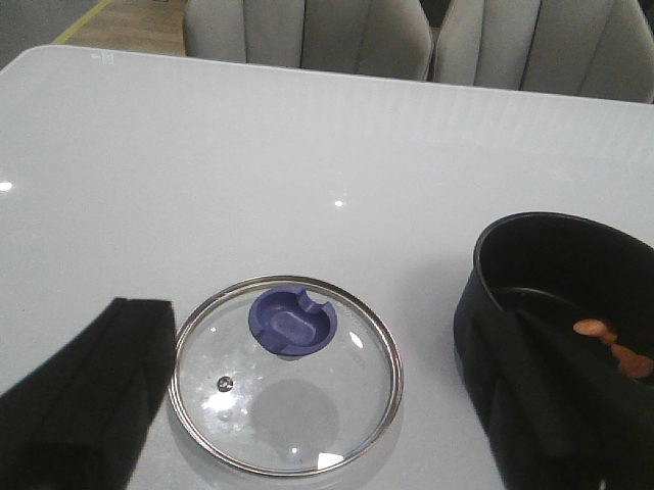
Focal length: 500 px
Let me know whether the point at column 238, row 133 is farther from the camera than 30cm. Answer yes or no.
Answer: yes
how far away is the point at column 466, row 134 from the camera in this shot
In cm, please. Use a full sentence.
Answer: Relative to the camera, the point at column 466, row 134 sits at a depth of 72.3cm.
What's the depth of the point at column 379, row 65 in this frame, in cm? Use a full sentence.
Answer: The distance from the camera to the point at column 379, row 65 is 105.5cm.
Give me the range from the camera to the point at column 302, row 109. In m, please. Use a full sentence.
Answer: The distance from the camera to the point at column 302, row 109 is 0.723m.
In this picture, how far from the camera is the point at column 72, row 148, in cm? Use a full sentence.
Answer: In this image, the depth of the point at column 72, row 148 is roughly 57.7cm.
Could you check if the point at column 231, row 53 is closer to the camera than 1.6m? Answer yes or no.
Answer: yes
